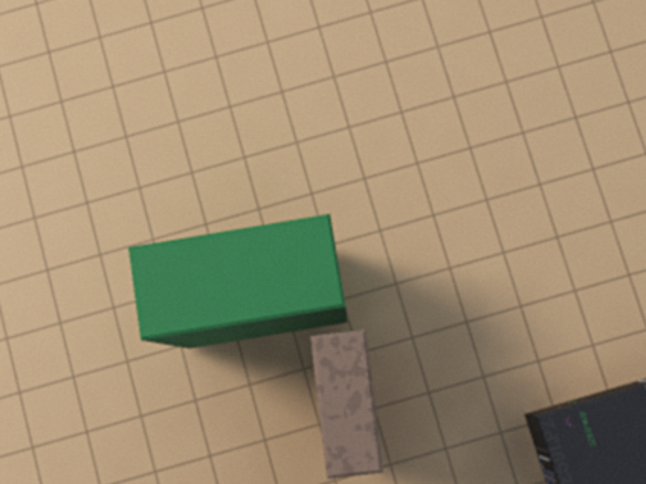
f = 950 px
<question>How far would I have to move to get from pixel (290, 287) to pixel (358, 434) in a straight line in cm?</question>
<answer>4</answer>
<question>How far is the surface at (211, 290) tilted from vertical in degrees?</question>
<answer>90</answer>
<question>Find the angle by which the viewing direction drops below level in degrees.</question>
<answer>82</answer>
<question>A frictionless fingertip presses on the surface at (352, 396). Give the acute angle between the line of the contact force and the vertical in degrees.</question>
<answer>0</answer>
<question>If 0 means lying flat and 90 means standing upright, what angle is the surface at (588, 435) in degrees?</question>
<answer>0</answer>
